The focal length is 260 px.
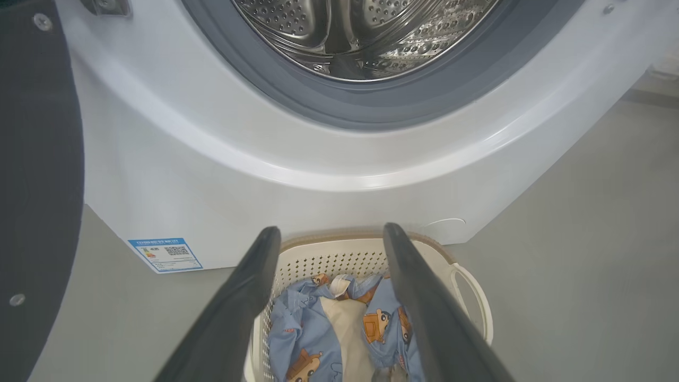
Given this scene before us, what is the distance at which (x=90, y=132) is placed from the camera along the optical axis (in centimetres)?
19.7

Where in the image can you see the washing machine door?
(37, 159)

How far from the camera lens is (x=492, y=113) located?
11.35 inches

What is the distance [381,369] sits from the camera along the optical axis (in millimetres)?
357

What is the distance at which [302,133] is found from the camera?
0.259 m

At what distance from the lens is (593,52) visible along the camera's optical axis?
24.4cm

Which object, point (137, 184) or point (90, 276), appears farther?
point (90, 276)

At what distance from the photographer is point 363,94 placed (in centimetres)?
27.8

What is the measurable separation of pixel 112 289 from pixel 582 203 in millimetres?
1066

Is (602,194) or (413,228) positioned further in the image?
(602,194)

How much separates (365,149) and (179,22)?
19.8 centimetres

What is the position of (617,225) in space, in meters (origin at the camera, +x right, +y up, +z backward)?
(0.739, -0.114, -0.665)

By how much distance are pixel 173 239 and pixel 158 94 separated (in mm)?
211

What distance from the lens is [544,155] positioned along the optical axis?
13.50 inches

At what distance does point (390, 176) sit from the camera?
33.6cm

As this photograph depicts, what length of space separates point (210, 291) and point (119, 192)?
0.234 m

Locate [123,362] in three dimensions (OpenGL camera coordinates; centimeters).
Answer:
(-29.5, -24.8, -34.7)

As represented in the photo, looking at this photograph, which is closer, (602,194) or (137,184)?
(137,184)
